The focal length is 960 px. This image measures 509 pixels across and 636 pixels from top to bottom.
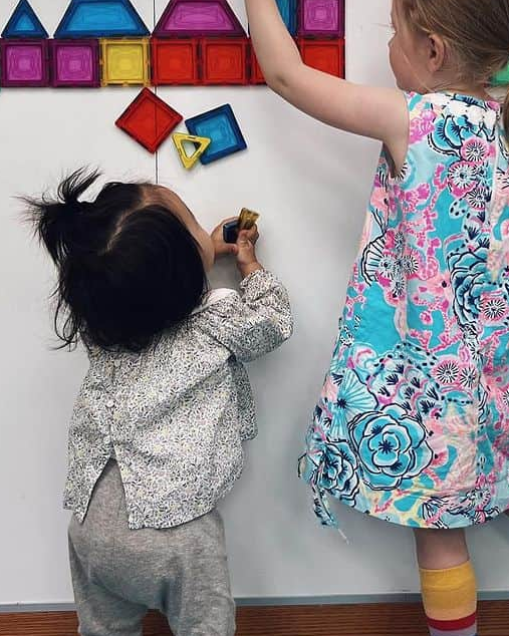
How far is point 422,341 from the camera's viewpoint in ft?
4.13

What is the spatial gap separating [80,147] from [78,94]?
0.25 ft

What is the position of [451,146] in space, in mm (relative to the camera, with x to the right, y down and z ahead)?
(247, -214, 1178)

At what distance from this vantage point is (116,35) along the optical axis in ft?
4.43

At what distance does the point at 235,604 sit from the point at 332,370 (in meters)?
0.38

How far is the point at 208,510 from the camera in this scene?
1.29m

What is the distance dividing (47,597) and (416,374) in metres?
0.67

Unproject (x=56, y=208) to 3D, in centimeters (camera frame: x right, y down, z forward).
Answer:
(-24, -14, 121)

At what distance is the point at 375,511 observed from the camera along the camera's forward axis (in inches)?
51.6

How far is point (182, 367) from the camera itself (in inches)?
49.6

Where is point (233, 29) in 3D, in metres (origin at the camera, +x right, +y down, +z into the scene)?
(-0.03, -0.41, 1.34)

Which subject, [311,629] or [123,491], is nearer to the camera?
[123,491]

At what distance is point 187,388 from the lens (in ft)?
4.13

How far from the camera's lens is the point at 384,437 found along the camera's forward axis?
1286 millimetres

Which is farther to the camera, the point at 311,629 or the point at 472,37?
the point at 311,629

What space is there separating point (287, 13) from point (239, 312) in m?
0.43

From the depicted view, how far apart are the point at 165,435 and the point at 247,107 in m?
0.47

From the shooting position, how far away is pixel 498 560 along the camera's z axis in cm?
148

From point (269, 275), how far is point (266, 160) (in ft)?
0.56

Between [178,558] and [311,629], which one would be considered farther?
[311,629]

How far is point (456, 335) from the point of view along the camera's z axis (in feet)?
4.09
